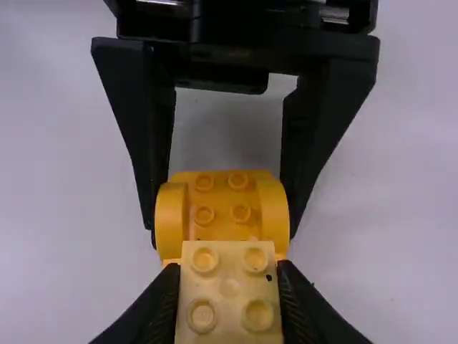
- Can you tell me how I should move the hand, sideways, vertically and forward or back, to get to the yellow block at (227, 301)? [inches] Answer in a sentence.
- Your fingertips get to the yellow block at (227, 301) if you move the hand 0.0 inches to the left, 0.0 inches down and 0.3 inches back.
